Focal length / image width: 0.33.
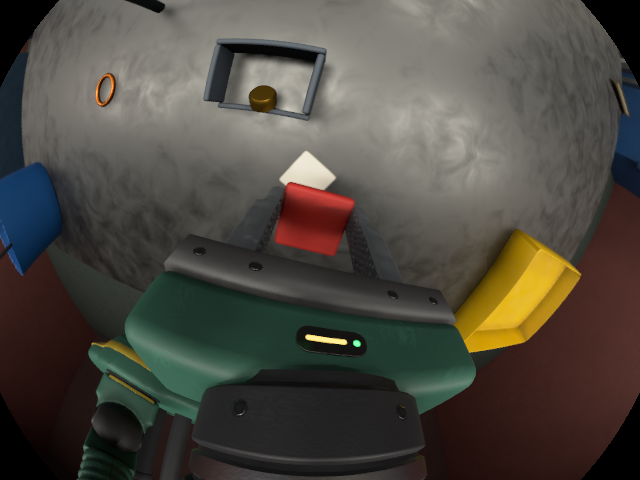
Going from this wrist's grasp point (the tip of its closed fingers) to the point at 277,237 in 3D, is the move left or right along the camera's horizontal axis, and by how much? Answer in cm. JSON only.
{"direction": "left", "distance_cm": 3.6}

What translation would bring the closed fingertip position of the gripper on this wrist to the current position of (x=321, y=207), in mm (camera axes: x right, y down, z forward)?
(4, -1, -7)

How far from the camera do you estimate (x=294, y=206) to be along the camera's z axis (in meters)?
0.176

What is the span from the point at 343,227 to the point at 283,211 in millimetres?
54

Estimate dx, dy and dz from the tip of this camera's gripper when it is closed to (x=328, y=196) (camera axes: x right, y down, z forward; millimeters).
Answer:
(10, -9, -12)

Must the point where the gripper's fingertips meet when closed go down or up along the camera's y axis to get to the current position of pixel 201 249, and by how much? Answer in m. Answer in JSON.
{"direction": "down", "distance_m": 0.030}

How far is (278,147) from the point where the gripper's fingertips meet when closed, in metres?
0.150

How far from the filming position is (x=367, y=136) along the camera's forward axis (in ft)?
0.882

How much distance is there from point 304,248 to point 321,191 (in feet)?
0.185

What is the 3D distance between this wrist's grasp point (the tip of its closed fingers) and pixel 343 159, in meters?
0.141

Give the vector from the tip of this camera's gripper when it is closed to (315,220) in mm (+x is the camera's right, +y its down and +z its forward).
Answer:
(-1, 10, -1)

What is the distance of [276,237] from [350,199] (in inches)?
2.93

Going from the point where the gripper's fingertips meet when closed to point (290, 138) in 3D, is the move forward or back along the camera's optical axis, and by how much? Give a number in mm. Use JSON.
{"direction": "forward", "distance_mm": 87}

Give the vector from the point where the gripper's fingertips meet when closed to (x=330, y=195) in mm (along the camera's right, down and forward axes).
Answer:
(12, -10, -11)

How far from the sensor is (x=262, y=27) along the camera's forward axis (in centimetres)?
17.9

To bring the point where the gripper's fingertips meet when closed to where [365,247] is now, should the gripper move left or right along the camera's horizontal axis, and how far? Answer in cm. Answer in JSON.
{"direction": "right", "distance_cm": 3.1}

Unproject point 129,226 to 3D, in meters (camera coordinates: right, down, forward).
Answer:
(-0.424, -0.030, 0.341)

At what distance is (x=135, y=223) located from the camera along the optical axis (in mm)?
338

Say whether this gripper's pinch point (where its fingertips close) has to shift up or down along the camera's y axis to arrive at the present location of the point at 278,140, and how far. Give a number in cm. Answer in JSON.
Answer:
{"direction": "up", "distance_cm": 11.2}

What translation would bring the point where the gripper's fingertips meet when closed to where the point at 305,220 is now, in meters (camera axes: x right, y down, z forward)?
(-0.009, 0.010, -0.001)
